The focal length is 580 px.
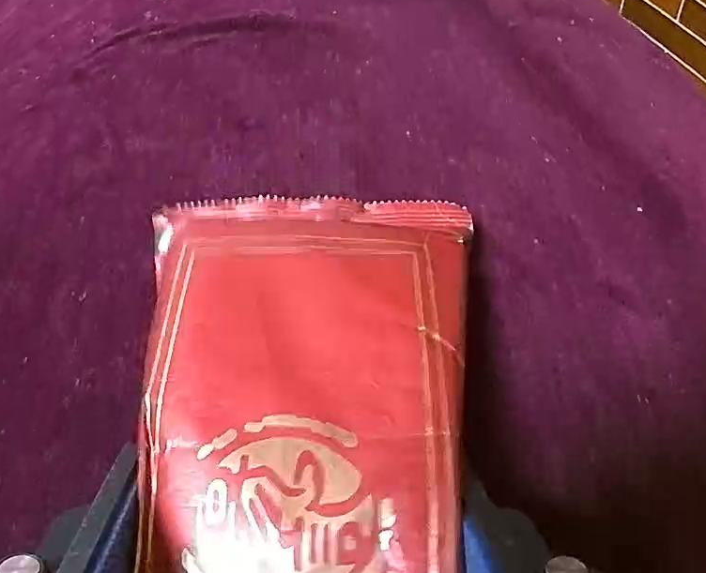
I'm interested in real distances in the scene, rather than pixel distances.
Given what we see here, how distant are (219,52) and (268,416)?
0.168 meters

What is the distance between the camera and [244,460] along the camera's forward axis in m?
0.099

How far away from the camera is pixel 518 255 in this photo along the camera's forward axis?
0.155 meters

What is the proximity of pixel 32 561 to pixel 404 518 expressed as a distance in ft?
0.205

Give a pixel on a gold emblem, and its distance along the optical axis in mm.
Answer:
(304, 543), 91 mm

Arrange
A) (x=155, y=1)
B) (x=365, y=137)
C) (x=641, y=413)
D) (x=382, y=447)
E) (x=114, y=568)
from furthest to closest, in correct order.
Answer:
(x=155, y=1) > (x=365, y=137) > (x=641, y=413) > (x=382, y=447) > (x=114, y=568)

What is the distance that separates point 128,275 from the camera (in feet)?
0.514

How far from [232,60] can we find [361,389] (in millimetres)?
157

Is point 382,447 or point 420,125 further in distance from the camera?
point 420,125

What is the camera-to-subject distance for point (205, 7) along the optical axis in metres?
0.238

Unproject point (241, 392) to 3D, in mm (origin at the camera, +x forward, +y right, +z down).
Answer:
(108, -21, 20)

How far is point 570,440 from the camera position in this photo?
0.415 ft

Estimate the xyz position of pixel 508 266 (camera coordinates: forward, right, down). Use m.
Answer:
(0.153, 0.042, -0.005)

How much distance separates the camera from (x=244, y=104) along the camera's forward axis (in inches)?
7.71

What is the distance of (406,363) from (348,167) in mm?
82

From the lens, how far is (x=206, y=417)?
0.105 meters

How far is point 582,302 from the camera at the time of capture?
0.147 m

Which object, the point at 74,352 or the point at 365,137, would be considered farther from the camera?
the point at 365,137
